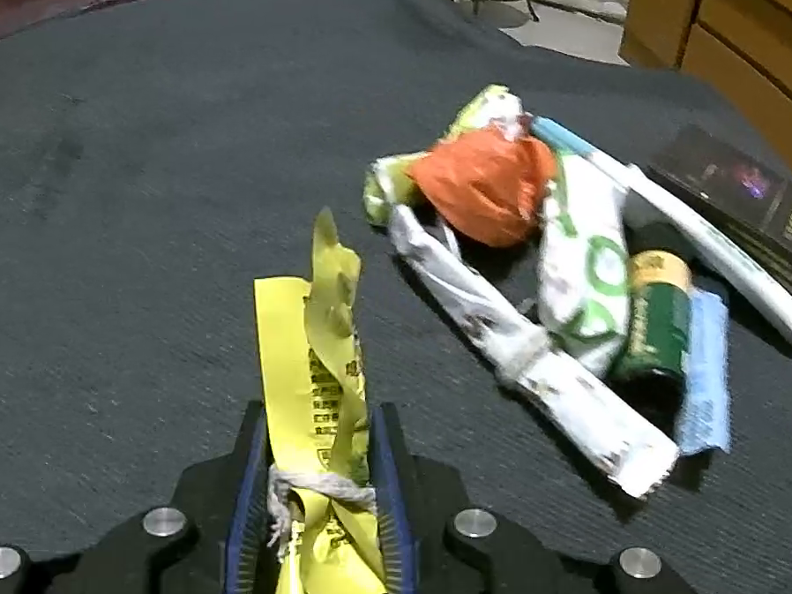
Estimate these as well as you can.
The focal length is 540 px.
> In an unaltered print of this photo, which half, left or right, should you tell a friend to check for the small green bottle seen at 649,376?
right
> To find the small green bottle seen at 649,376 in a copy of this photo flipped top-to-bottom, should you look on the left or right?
right
